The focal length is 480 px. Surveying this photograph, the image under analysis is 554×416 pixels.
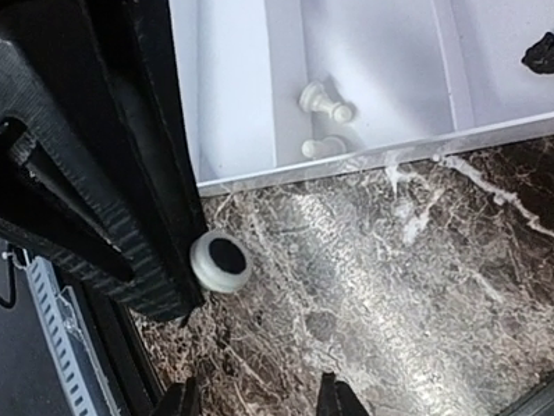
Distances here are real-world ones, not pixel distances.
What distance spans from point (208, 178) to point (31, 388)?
0.31 metres

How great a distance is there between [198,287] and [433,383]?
0.13 metres

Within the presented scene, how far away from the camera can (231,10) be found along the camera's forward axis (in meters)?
0.27

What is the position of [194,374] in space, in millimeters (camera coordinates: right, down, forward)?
(-49, 102, 275)

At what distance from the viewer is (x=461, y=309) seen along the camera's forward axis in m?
0.19

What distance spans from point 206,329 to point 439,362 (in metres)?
0.14

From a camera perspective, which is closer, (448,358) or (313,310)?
(448,358)

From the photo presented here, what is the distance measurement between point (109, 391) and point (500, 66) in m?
0.33

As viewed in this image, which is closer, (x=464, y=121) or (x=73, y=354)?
(x=464, y=121)

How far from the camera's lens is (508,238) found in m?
0.18

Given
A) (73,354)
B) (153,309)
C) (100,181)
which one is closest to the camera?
(100,181)

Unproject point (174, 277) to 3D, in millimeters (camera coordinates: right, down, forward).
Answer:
(-23, 16, 107)

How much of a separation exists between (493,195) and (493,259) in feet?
0.09

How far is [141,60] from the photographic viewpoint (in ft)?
0.34

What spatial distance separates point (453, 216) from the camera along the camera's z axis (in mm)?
191

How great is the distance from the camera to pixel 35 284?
400mm

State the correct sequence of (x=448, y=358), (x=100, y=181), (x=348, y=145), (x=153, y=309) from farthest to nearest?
(x=348, y=145) → (x=448, y=358) → (x=153, y=309) → (x=100, y=181)

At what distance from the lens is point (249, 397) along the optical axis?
0.25 m

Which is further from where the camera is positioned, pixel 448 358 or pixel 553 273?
pixel 448 358

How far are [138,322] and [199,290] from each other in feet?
0.70

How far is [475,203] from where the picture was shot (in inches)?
7.29

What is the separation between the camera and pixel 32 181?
0.356ft

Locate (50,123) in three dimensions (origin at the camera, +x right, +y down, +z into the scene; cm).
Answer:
(-4.1, -1.5, 7.9)
